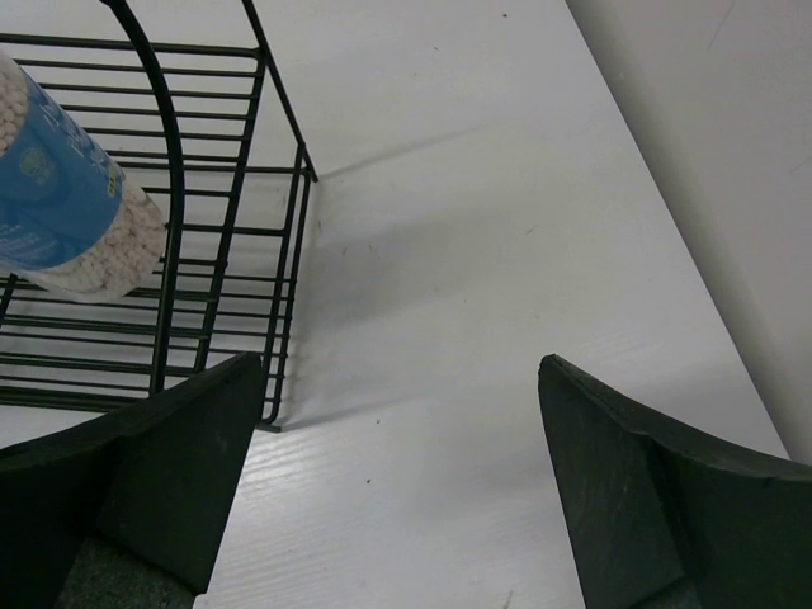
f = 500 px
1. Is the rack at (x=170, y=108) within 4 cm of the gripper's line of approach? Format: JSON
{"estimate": false}
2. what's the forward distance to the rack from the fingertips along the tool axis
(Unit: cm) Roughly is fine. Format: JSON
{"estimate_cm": 8}
